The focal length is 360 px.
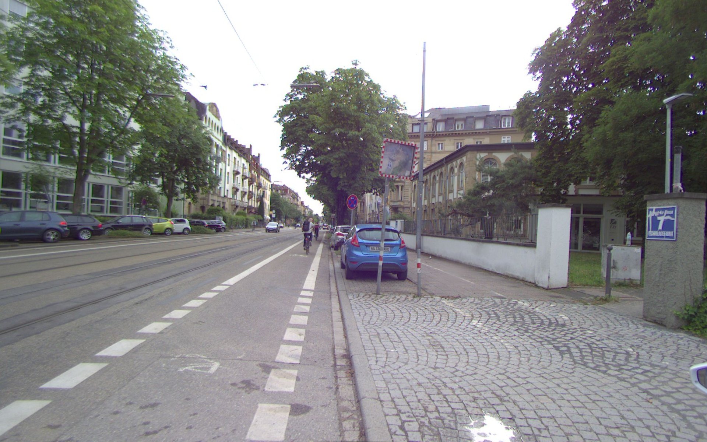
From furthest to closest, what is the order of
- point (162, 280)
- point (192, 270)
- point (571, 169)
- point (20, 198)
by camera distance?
point (20, 198)
point (571, 169)
point (192, 270)
point (162, 280)

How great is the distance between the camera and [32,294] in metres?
5.88

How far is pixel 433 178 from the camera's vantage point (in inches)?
1578

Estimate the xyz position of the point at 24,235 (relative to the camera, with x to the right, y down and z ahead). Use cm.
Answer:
(-1495, 52, 1636)

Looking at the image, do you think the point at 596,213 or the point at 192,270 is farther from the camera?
the point at 596,213

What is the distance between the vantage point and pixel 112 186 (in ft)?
124

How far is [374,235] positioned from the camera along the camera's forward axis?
30.9ft

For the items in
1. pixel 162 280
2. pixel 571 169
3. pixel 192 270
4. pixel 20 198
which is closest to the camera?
pixel 162 280

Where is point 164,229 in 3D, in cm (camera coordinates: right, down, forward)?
(-1578, 48, 2979)

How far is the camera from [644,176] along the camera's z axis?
47.9 ft

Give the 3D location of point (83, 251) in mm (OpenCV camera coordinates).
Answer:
(-9400, 921, 12476)

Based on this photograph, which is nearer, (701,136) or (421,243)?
(701,136)

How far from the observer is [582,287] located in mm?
8194

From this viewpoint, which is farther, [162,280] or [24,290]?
[162,280]

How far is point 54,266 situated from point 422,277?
9.30 meters

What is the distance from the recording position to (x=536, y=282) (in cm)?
872

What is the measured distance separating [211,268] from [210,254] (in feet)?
12.7

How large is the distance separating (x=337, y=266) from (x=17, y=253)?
9.94 m

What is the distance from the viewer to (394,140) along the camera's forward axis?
717cm

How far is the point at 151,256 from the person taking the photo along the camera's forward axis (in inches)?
467

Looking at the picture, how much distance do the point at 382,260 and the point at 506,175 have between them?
15.7m

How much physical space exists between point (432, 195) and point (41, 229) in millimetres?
31915

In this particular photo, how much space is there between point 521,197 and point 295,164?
24.6 m
